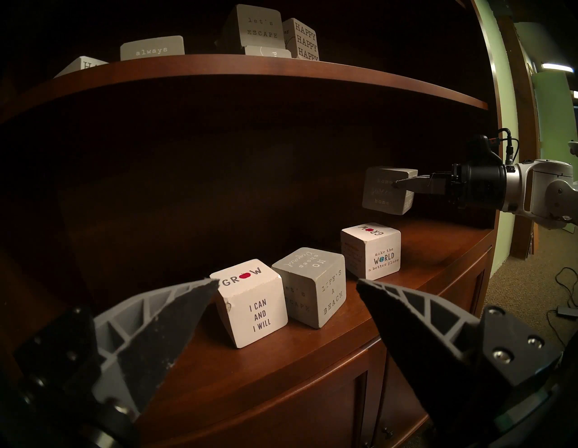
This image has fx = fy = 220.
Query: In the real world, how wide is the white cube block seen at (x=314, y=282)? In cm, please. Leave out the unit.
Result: 8.9
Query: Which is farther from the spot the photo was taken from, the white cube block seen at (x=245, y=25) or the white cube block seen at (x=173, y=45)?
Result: white cube block seen at (x=245, y=25)
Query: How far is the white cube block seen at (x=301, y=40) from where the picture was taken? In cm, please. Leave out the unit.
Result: 34.1
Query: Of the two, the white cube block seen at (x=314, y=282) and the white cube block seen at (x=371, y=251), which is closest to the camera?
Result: white cube block seen at (x=314, y=282)
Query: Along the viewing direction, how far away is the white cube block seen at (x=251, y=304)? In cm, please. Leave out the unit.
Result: 25.6
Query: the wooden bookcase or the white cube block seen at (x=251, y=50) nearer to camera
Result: white cube block
